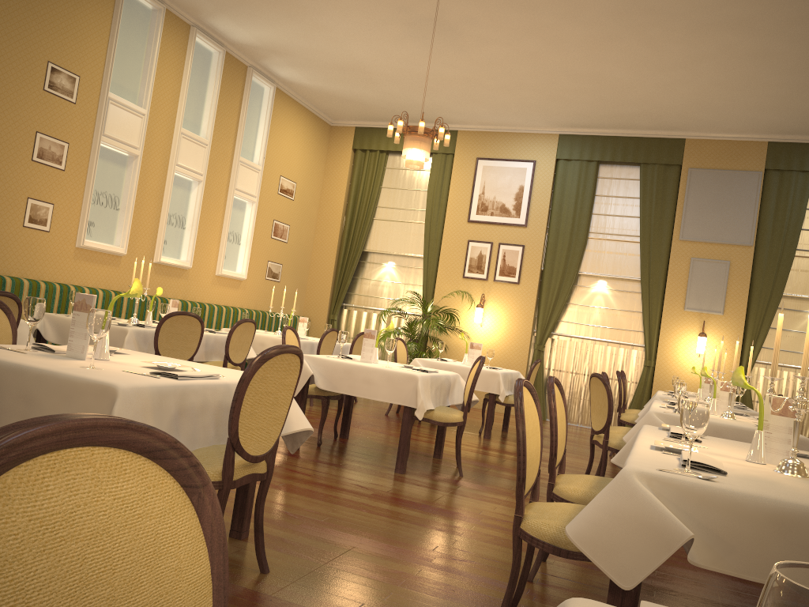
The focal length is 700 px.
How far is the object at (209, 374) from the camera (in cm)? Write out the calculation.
Edges: (194, 369), (223, 375)
True span: about 13.2 cm
Span in the image = sqrt((223 - 194)^2 + (375 - 369)^2) = 30 px
Distance from the camera = focal length * true span / span in the image = 700 * 13.2 / 30 = 308.0 cm
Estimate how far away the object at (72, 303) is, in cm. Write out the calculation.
Edges: (74, 289), (69, 312)
True span: about 20.8 cm
Span in the image = sqrt((74 - 69)^2 + (312 - 289)^2) = 24 px
Distance from the camera = focal length * true span / span in the image = 700 * 20.8 / 24 = 606.7 cm
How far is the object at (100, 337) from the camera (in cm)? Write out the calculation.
Edges: (134, 276), (92, 367)
True span: about 43.8 cm
Span in the image = sqrt((134 - 92)^2 + (367 - 276)^2) = 100 px
Distance from the camera = focal length * true span / span in the image = 700 * 43.8 / 100 = 306.6 cm
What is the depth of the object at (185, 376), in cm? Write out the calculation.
Edges: (149, 374), (219, 378)
True span: about 28.8 cm
Span in the image = sqrt((219 - 149)^2 + (378 - 374)^2) = 70 px
Distance from the camera = focal length * true span / span in the image = 700 * 28.8 / 70 = 288.0 cm
